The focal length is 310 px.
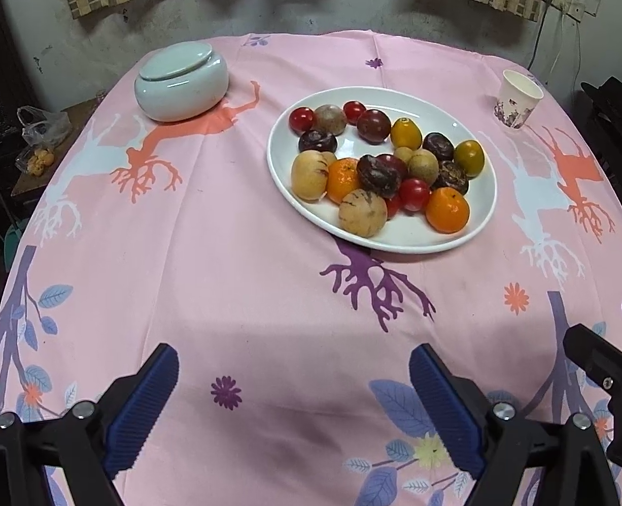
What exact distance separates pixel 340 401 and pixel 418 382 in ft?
0.452

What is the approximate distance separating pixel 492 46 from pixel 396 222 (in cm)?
109.3

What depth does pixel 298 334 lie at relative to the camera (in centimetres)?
24.9

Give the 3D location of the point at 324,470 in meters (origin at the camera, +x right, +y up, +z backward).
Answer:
(0.013, -0.163, -0.194)

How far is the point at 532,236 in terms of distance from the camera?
30.1 centimetres

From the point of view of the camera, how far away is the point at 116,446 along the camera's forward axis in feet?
0.187

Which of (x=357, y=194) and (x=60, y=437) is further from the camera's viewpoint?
(x=357, y=194)

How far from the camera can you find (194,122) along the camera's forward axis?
0.380 m

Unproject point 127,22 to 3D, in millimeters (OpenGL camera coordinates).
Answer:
(-622, 816, -719)

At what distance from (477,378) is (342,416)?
12.4 centimetres

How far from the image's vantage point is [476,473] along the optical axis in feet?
0.183

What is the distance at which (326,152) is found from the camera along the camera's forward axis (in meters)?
0.310

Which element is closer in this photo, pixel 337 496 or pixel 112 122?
pixel 337 496

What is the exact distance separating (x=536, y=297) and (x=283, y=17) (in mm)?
1037

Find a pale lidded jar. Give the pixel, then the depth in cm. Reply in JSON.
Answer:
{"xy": [181, 82], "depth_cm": 33.1}

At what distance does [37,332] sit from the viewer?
21.8 cm

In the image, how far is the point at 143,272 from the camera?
0.874 feet

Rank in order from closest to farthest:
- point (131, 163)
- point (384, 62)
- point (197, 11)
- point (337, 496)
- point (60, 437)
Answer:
point (60, 437) < point (337, 496) < point (131, 163) < point (384, 62) < point (197, 11)
